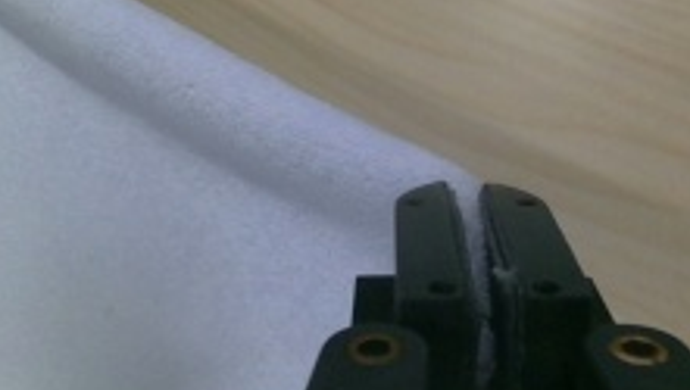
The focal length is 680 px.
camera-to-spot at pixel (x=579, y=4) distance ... 0.251 m
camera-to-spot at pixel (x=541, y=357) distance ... 0.077 m
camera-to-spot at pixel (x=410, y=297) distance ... 0.077 m
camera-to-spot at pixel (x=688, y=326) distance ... 0.173 m
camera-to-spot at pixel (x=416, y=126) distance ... 0.241 m
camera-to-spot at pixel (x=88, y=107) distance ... 0.207 m
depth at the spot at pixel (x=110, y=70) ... 0.200 m
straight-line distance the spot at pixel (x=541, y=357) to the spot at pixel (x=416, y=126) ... 0.170 m
